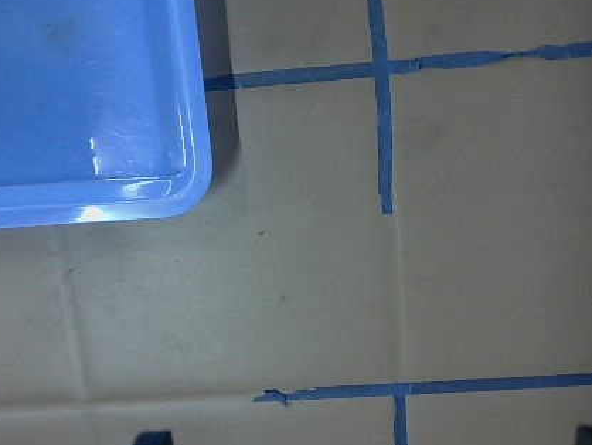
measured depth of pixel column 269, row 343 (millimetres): 500
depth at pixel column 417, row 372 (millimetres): 495
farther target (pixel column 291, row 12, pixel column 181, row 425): pixel column 181, row 425
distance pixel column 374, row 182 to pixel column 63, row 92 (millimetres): 228
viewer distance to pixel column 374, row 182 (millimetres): 461
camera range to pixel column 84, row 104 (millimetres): 465
